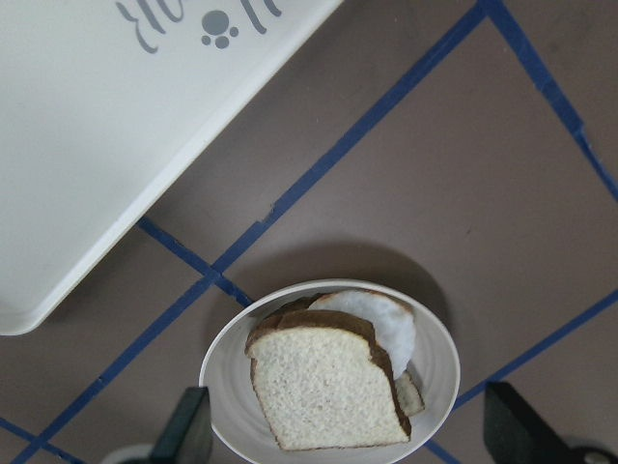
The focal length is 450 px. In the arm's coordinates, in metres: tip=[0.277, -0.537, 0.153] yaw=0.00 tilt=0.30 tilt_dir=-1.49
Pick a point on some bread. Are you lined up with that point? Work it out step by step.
Bread: pixel (321, 367)
Going straight down, the gripper lands at: (321, 224)
Error right in the picture ≈ -0.004 m
Error up in the picture ≈ -0.089 m
Picture right, in the arm's axes = (cos(yaw), sin(yaw)) = (cos(0.00), sin(0.00)) = (1.000, 0.000)
Picture up, in the arm's axes = (-sin(yaw), cos(yaw)) = (0.000, 1.000)
Move = error right · picture right + error up · picture up = -0.004 · (1.000, 0.000) + (-0.089) · (0.000, 1.000) = (-0.004, -0.089) m
Target = tip + move = (0.277, -0.537) + (-0.004, -0.089) = (0.273, -0.626) m
Distance to move = √((-0.004)² + (-0.089)²) = 0.089 m
Lined up (within 0.02 m)? 0.089 ≥ 0.02, so no
